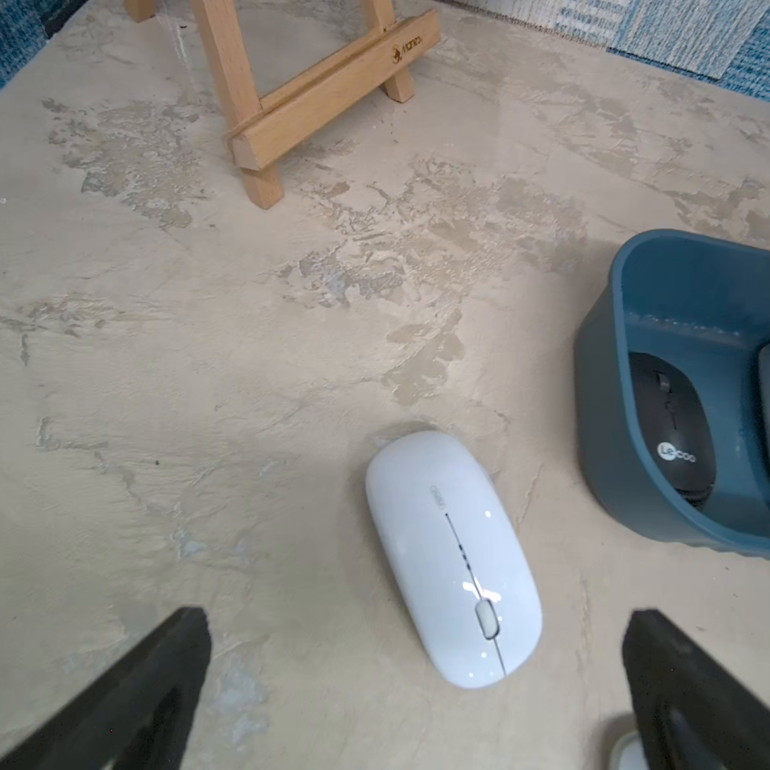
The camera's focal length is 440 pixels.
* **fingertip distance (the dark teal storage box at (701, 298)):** 27.6 centimeters
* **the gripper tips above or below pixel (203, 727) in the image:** above
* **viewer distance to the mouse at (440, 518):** 19.5 centimeters
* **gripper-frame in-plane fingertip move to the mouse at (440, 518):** 0.8 centimeters to the right, 5.1 centimeters down
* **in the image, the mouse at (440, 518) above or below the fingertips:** above
